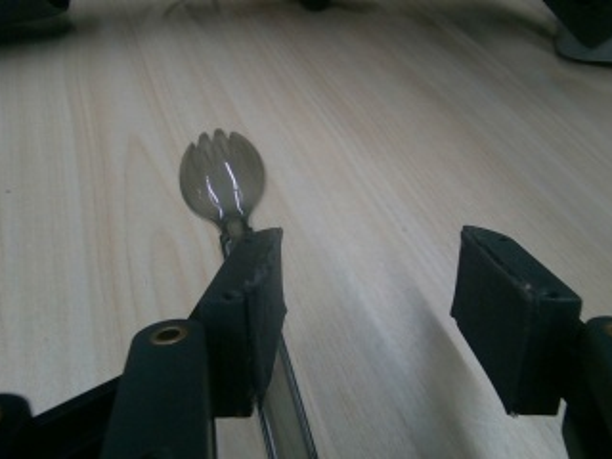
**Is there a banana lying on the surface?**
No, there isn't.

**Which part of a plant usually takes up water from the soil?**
The roots usually take up water from the soil.

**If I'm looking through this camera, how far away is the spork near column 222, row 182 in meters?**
0.156

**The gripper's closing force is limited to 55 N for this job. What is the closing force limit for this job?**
The closing force limit is 55 N.

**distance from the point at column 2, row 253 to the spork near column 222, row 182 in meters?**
0.077

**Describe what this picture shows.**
A translucent grey spork lies on a pale wood-grain surface, with the two dark jaws of a gripper in the foreground and a few dark objects at the far edge.

